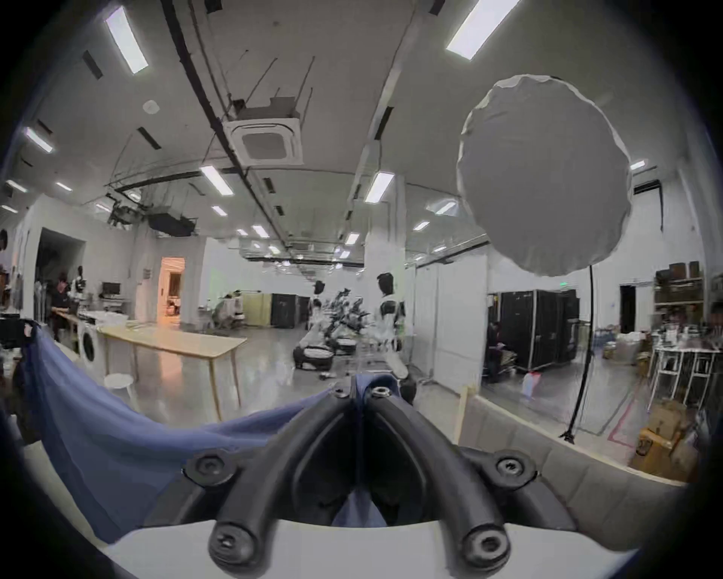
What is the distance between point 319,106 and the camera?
325.9 cm

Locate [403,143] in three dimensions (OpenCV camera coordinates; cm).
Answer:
(104.3, -364.8, 448.3)

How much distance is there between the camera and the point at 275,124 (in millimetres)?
1986

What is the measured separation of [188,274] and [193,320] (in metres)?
1.512

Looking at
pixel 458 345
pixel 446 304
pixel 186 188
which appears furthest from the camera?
pixel 186 188

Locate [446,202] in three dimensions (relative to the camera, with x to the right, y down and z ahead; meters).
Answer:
(3.126, -3.218, 7.128)

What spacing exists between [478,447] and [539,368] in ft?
11.269

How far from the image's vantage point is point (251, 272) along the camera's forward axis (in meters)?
7.513

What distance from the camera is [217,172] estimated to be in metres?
3.009

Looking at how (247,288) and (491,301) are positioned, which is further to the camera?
(247,288)

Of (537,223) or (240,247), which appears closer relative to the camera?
(537,223)

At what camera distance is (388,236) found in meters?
5.981

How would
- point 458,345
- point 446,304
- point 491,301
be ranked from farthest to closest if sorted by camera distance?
point 491,301 > point 446,304 > point 458,345

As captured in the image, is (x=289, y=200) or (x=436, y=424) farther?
(x=289, y=200)

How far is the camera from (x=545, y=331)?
277.3 cm

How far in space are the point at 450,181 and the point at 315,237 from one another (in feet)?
18.847

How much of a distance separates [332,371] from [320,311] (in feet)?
3.425

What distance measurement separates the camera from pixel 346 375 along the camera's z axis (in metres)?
3.276

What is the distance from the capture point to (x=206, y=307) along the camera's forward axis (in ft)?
19.205

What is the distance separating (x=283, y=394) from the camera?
2.462 m

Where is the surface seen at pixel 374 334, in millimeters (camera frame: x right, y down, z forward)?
(125, 451, 2140)

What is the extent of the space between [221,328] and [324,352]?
4.549m

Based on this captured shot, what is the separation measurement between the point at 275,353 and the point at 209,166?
4092 millimetres
